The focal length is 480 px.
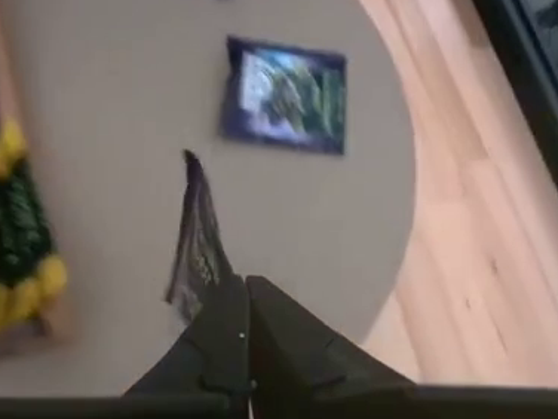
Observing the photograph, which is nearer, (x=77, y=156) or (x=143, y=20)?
(x=77, y=156)

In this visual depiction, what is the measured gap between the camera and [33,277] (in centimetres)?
16.2

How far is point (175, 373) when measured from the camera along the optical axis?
0.062 m

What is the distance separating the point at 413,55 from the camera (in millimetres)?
335

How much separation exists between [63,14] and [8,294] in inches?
7.22

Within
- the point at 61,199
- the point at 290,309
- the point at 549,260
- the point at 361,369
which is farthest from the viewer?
the point at 549,260

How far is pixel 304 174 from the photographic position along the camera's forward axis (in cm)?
28.3

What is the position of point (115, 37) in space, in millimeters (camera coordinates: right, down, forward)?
(-96, -101, 272)

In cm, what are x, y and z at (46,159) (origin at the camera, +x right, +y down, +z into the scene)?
(-12.3, -2.6, 23.9)

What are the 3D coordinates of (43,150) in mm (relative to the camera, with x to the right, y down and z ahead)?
(-125, -31, 240)

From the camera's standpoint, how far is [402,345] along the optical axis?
0.889 ft

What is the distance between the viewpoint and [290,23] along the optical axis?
0.312 meters

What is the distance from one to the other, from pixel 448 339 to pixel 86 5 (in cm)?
28.2

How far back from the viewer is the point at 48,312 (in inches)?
6.50

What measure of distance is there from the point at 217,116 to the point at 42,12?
0.120 m

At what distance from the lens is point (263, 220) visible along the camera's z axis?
267 mm

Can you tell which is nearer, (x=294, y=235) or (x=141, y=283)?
(x=141, y=283)

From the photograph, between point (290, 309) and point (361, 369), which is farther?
point (290, 309)

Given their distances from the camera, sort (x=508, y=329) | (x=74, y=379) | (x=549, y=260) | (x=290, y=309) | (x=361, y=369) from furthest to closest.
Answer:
1. (x=549, y=260)
2. (x=508, y=329)
3. (x=74, y=379)
4. (x=290, y=309)
5. (x=361, y=369)

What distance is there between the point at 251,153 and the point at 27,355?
0.518 ft

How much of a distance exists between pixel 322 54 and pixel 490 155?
0.124 meters

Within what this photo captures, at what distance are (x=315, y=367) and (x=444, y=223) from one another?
0.253 m

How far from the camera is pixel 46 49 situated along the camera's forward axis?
10.13 inches
